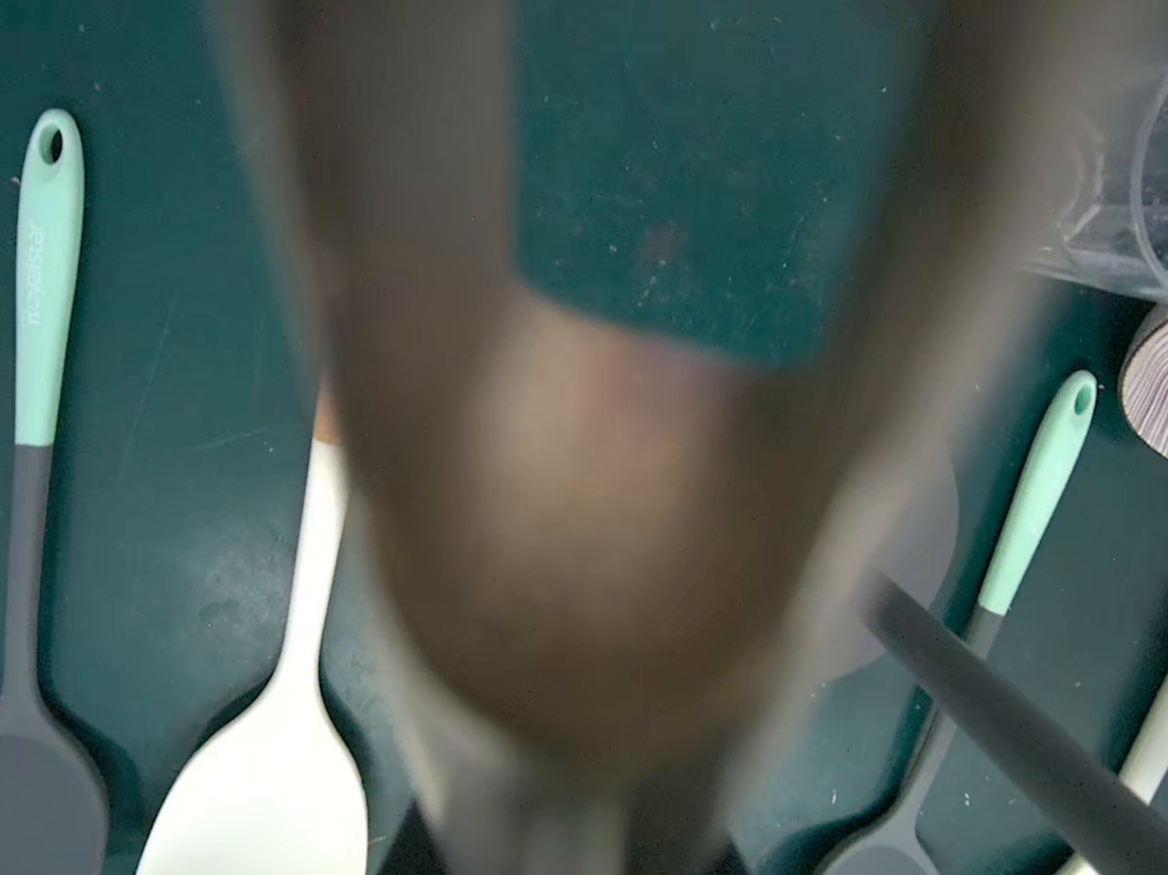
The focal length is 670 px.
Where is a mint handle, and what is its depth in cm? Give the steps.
Location: (53, 159)
Endpoints: (35, 445), (57, 109)
Apparent size = sqrt((57 - 35)^2 + (445 - 109)^2) = 337 px
Real size: about 11.4 cm
Depth = focal length * real size / apparent size = 670 * 11.4 / 337 = 22.7 cm
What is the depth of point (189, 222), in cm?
24.8
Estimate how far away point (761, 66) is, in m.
0.26
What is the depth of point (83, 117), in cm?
23.8
